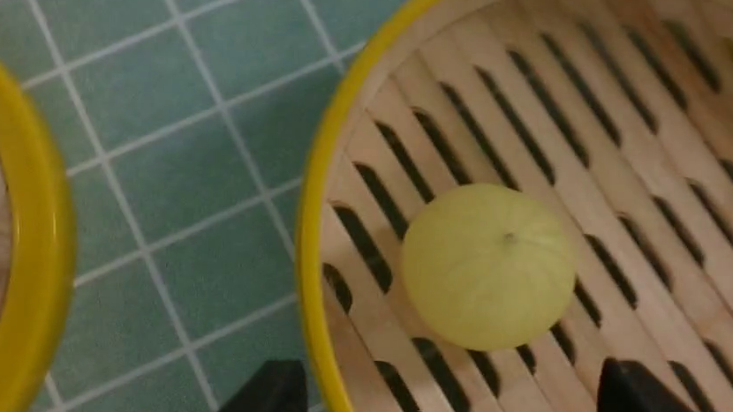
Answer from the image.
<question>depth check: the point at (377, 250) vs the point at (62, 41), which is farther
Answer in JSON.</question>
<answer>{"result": "point at (62, 41)"}</answer>
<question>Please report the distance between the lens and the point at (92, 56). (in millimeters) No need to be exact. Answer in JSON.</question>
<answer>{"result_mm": 326}</answer>
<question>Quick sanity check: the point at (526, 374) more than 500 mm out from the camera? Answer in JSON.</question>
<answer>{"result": false}</answer>
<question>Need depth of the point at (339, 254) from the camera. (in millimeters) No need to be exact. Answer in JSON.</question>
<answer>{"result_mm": 273}</answer>
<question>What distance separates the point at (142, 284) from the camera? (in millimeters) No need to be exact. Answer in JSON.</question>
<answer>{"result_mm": 306}</answer>
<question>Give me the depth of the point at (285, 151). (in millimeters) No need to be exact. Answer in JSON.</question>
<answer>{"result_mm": 316}</answer>
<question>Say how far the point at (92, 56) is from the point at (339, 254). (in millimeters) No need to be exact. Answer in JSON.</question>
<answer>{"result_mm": 136}</answer>
